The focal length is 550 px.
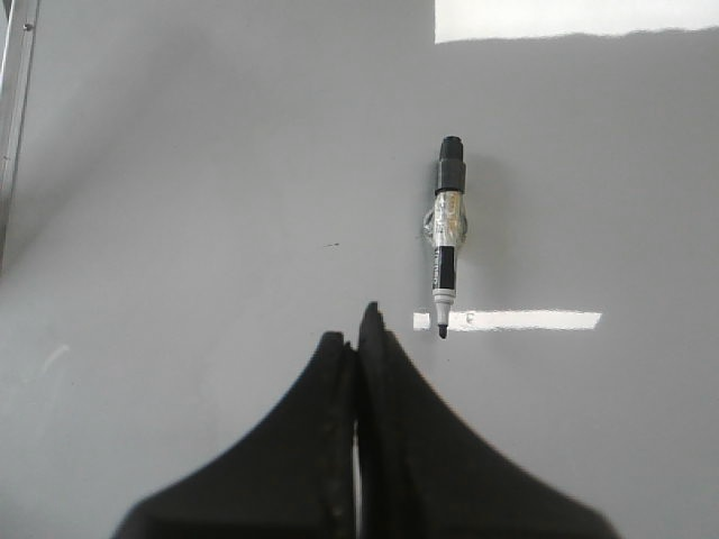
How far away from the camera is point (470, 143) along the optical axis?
40.1cm

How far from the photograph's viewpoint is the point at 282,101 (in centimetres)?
40.9

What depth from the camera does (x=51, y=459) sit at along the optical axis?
14.01 inches

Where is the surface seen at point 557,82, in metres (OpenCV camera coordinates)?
(0.145, -0.121, 0.410)

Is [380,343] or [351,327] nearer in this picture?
[380,343]

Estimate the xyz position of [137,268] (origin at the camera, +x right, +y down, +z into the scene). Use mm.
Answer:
(-153, 15, 382)

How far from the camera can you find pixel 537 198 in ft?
1.281

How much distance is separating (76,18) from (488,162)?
328 mm

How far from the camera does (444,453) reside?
69 millimetres

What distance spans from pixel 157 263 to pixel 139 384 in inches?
3.19

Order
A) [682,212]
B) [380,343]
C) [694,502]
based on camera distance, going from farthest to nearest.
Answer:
[682,212] → [694,502] → [380,343]

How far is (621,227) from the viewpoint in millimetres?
385

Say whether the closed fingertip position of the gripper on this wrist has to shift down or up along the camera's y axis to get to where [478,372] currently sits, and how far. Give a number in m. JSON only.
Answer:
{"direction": "down", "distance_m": 0.049}

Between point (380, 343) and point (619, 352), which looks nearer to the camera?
point (380, 343)

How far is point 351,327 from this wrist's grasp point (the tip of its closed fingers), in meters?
0.257

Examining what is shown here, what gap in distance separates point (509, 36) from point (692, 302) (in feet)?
0.749

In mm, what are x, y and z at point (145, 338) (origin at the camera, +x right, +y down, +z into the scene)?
(-144, 61, 372)

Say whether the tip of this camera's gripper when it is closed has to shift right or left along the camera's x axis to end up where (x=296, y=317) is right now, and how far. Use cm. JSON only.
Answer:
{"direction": "left", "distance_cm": 4.3}

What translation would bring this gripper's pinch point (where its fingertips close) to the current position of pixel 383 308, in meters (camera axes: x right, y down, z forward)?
(0.016, 0.009, 0.258)

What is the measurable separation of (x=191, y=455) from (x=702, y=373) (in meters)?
0.333

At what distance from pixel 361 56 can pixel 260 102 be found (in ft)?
0.273

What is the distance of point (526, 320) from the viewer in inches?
14.63

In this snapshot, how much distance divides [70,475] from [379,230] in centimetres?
25.3

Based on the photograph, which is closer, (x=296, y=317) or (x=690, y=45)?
(x=296, y=317)

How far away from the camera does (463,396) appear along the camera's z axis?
362 millimetres

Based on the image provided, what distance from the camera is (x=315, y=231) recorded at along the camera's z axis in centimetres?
38.7

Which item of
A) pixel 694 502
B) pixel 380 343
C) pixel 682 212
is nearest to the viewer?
pixel 380 343
